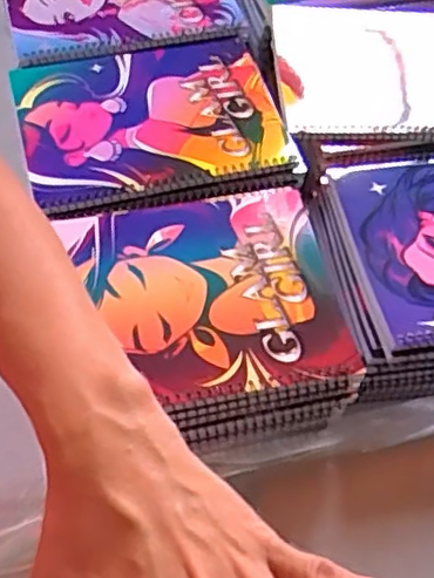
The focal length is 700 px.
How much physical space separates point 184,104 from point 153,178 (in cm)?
8.3

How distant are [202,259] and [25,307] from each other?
20.4cm

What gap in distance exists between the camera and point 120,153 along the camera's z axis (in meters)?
0.51

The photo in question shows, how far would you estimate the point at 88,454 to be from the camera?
0.832 ft

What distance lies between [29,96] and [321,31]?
26.5 centimetres

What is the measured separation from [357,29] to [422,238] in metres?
0.22

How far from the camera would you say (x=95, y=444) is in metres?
0.26

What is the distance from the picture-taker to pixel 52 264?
0.30m

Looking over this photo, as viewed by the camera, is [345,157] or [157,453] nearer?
[157,453]

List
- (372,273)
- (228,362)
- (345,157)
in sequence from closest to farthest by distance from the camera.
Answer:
(228,362)
(372,273)
(345,157)

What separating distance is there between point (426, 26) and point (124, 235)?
349 mm

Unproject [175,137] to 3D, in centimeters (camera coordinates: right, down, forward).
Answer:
(-3.2, -11.5, 52.7)

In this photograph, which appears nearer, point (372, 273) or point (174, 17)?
point (372, 273)

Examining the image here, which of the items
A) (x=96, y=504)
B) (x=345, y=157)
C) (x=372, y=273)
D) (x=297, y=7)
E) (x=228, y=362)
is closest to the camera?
(x=96, y=504)

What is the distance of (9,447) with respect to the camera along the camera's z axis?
481mm

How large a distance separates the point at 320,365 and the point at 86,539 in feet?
0.72

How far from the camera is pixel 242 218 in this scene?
49.1cm

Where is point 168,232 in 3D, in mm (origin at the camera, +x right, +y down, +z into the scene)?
(-34, -39, 479)

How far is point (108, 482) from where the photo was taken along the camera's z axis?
249 millimetres

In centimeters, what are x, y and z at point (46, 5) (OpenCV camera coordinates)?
(-14.8, -24.6, 59.3)

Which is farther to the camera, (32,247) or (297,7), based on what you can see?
(297,7)

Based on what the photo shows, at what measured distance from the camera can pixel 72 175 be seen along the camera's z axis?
0.50m

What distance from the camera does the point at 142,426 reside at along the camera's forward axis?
26.2 cm
